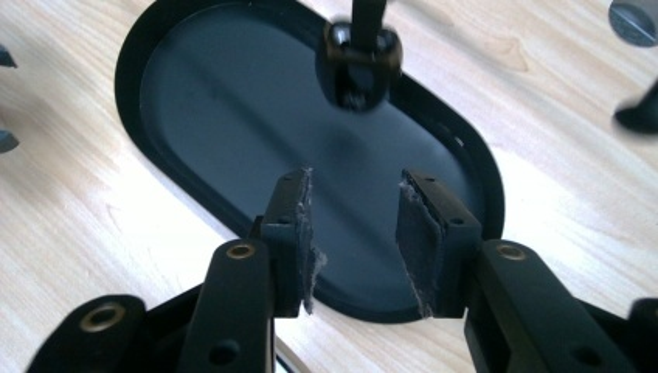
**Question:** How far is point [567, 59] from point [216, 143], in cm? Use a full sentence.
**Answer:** Going straight from point [567, 59] to point [216, 143] covers 27.7 cm.

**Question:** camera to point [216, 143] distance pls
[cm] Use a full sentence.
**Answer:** In this image, the depth of point [216, 143] is roughly 25.6 cm.

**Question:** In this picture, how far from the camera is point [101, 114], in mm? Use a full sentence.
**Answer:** The camera sees point [101, 114] at a depth of 265 mm.

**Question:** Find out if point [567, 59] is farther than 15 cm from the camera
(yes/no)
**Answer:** yes

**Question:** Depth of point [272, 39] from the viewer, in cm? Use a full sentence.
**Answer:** Point [272, 39] sits 26.3 cm from the camera.

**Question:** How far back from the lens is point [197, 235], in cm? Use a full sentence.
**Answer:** Along the camera's viewing axis, point [197, 235] is 24.9 cm out.

